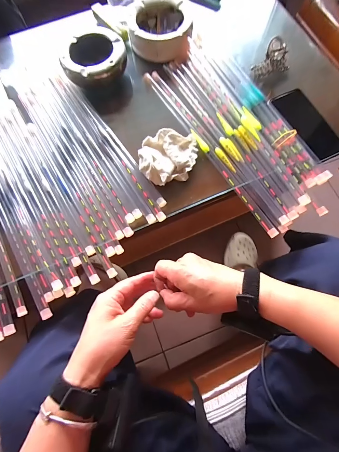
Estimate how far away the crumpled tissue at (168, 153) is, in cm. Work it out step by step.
Edges: (138, 155), (197, 155)
Real size ≈ 11.2 cm
Size in the image = 197 − 138 = 59 px
Focal length ≈ 250 px
Depth = focal length × real size / size in the image = 250 × 11.2 / 59 = 47.5 cm
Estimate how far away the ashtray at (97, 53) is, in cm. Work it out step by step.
Edges: (58, 57), (127, 57)
Real size ≈ 14.4 cm
Size in the image = 127 − 58 = 69 px
Depth = focal length × real size / size in the image = 250 × 14.4 / 69 = 52.2 cm
